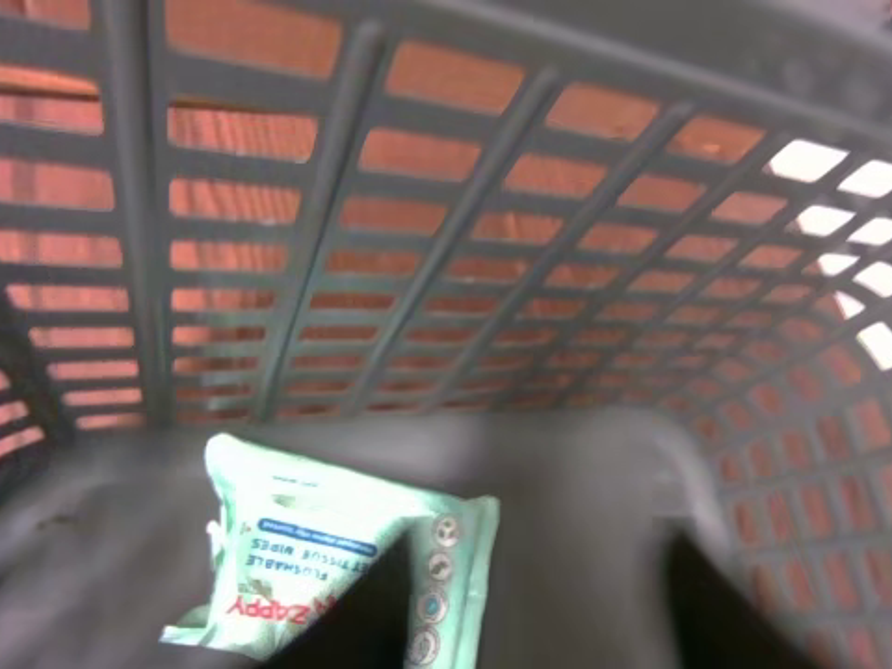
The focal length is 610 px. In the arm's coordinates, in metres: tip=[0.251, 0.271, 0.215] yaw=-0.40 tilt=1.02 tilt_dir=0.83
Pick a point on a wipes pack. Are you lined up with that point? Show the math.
Wipes pack: pixel (313, 517)
Where the gripper would land if lowered vertically: (303, 606)
Error right in the picture ≈ -0.006 m
Error up in the picture ≈ 0.032 m
Picture right, in the arm's axes = (cos(yaw), sin(yaw)) = (cos(-0.40), sin(-0.40)) = (0.921, -0.389)
Picture up, in the arm's axes = (-sin(yaw), cos(yaw)) = (0.389, 0.921)
Move = error right × picture right + error up × picture up = -0.006 × (0.921, -0.389) + 0.032 × (0.389, 0.921) = (0.007, 0.032) m
Goal = tip + move = (0.251, 0.271) + (0.007, 0.032) = (0.258, 0.303) m
Length of the move = √(0.007² + 0.032²) = 0.033 m
Lined up (within 0.02 m)? 0.033 ≥ 0.02, so no
